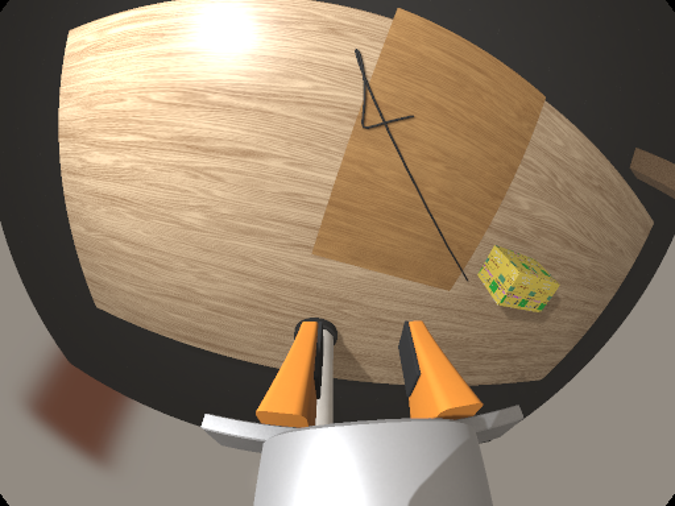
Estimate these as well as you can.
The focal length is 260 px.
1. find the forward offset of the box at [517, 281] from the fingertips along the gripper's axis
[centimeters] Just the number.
20.3
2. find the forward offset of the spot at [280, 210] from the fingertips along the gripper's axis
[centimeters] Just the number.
28.9
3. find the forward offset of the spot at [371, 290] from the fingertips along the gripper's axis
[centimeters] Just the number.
29.0
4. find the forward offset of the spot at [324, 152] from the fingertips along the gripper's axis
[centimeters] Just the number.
29.0
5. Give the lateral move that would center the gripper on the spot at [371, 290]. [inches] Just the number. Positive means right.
+1.8
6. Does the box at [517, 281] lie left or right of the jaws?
right
